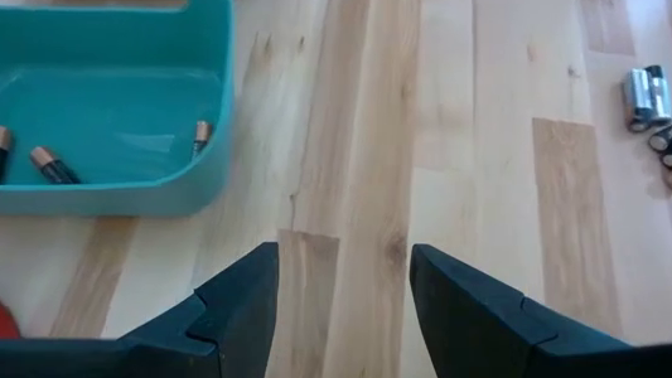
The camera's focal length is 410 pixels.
The straight-line distance between the gripper tips and the lighter teal bin located at (98, 81) is 27.4 cm.
The battery located at (639, 110) lies roughly 30.3 cm from the fingertips.
